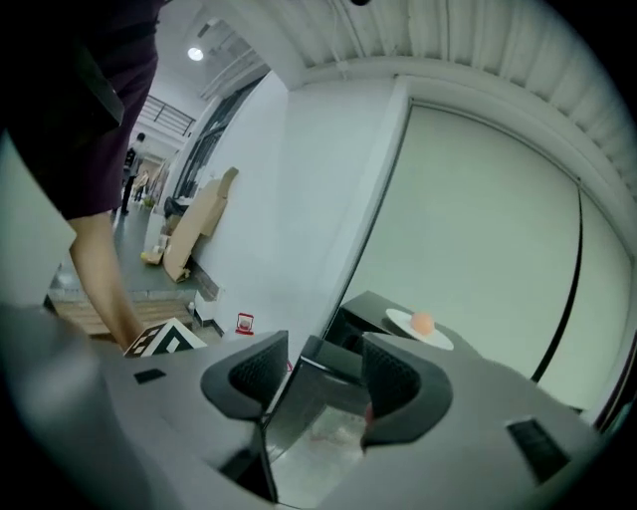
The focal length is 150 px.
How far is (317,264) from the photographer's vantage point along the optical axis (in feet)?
2.707

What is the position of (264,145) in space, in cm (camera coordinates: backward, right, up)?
(-116.3, -52.8, 103.0)

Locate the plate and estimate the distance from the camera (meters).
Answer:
(438, 340), 0.227 meters

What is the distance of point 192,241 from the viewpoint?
49.52 inches

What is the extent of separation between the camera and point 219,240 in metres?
1.317

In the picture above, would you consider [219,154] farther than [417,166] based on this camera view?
Yes

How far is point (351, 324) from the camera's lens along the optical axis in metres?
0.242

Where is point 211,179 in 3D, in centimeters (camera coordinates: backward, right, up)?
(-151.9, -137.5, 96.6)

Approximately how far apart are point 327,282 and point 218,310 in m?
1.209

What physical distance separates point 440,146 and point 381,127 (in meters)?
0.447

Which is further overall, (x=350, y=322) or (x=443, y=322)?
(x=443, y=322)

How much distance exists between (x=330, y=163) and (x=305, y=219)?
0.387 metres

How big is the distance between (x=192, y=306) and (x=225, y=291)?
20.23 inches

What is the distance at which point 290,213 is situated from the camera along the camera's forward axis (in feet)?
3.102

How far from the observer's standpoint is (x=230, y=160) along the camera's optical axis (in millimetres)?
1420

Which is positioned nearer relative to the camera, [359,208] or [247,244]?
[359,208]

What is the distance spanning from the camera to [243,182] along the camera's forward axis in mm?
1228

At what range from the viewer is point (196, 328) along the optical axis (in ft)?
3.784
